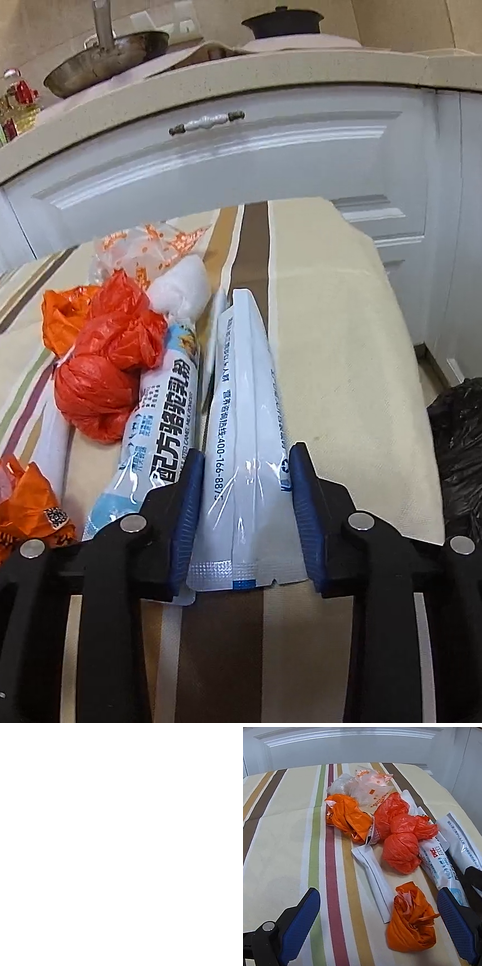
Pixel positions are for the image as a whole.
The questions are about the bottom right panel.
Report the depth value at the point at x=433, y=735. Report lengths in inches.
21.7 in.

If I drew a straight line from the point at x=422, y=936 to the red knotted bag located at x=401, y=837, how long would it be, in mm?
98 mm.

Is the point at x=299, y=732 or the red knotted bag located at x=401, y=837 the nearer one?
The red knotted bag located at x=401, y=837.

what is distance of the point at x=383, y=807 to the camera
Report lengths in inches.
8.1 in.

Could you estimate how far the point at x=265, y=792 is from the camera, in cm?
32.9 cm.

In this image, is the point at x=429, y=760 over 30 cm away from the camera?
Yes.

